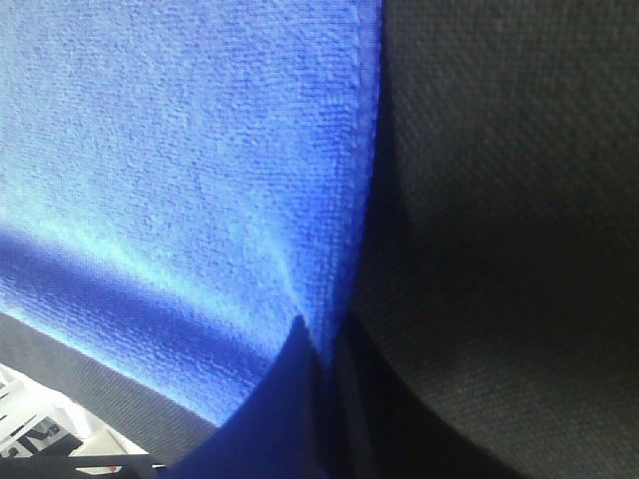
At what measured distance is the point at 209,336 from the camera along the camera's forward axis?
0.15 m

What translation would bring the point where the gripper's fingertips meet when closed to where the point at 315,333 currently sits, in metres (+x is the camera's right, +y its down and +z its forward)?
(-0.001, -0.008, -0.015)

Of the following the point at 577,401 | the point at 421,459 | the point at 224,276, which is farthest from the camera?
the point at 224,276

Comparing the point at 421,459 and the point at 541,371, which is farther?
the point at 541,371

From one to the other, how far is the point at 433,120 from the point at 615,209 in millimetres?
32

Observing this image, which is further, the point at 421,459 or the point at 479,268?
the point at 479,268

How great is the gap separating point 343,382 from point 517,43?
0.203 ft

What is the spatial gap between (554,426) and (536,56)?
0.219ft

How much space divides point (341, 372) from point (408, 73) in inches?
2.19

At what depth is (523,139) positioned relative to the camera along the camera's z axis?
0.263 ft

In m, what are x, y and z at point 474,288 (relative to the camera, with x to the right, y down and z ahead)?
(0.029, 0.013, 0.094)

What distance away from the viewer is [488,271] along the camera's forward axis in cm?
9.1

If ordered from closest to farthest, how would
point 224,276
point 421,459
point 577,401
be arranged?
point 421,459 → point 577,401 → point 224,276

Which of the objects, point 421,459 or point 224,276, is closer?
point 421,459

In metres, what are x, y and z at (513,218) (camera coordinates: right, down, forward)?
(0.033, -0.001, 0.086)

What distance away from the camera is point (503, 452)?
0.11 meters

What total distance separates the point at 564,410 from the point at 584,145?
2.01 inches

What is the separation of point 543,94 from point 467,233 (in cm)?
2.7

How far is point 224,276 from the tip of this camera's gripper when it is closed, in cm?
3.6

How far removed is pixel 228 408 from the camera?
0.473ft

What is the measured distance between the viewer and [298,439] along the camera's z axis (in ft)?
0.23

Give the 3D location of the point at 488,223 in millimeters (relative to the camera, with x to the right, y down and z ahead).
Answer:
(30, 0, 88)

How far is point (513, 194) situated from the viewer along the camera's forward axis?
0.08 metres

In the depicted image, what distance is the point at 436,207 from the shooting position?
9.4cm

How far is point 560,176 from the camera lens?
0.259 ft
